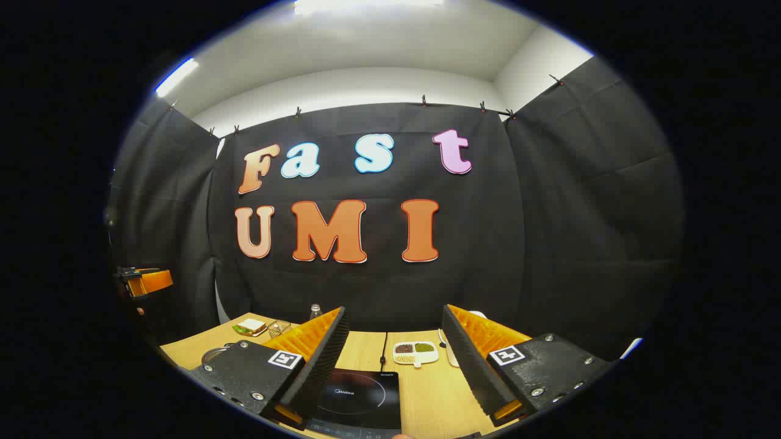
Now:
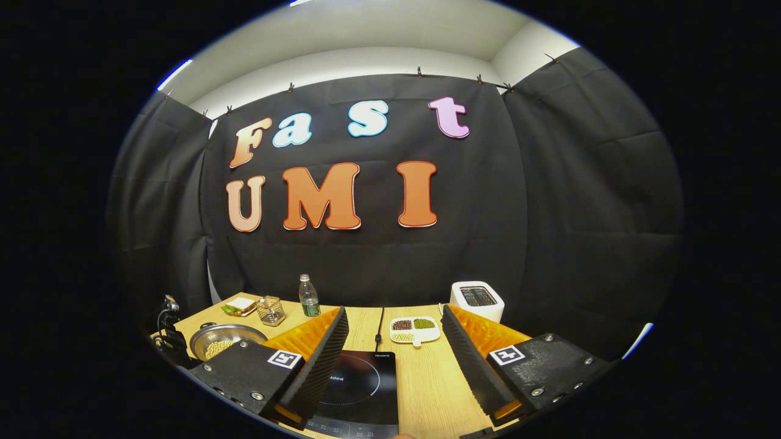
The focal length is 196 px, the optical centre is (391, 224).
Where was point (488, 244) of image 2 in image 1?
[485, 276]
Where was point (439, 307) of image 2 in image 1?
[438, 332]
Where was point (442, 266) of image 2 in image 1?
[442, 297]
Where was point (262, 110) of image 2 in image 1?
[269, 135]
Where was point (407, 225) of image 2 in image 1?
[410, 260]
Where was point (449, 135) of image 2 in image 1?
[451, 171]
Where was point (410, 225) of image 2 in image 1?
[413, 260]
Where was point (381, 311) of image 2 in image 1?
[384, 335]
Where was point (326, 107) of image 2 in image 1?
[333, 138]
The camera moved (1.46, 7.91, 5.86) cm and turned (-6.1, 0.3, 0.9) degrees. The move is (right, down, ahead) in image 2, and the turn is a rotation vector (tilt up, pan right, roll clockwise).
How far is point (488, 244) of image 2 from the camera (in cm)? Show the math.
Same point in image 1: (485, 276)
Lens distortion: too large to triangulate
Estimated depth: about 78.4 cm
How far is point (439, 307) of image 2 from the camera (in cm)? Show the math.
Same point in image 1: (438, 332)
Lens distortion: too large to triangulate
Estimated depth: about 65.6 cm
